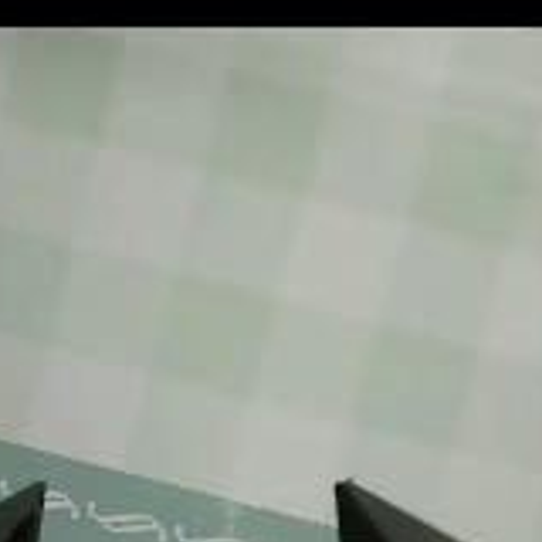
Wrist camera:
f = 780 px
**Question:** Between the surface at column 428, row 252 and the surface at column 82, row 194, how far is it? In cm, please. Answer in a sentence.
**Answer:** Going straight from the surface at column 82, row 194 to the surface at column 428, row 252 covers 13.2 cm.

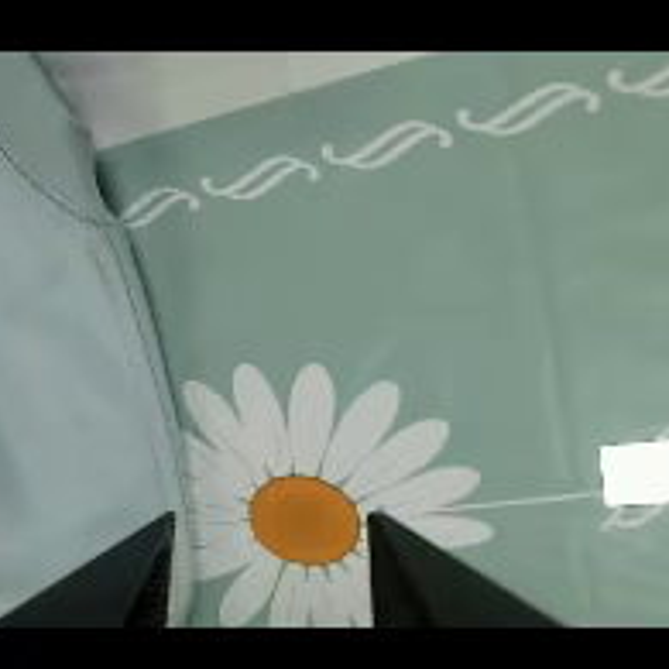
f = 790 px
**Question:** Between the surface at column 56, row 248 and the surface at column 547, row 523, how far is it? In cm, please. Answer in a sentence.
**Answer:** Going straight from the surface at column 547, row 523 to the surface at column 56, row 248 covers 17.5 cm.

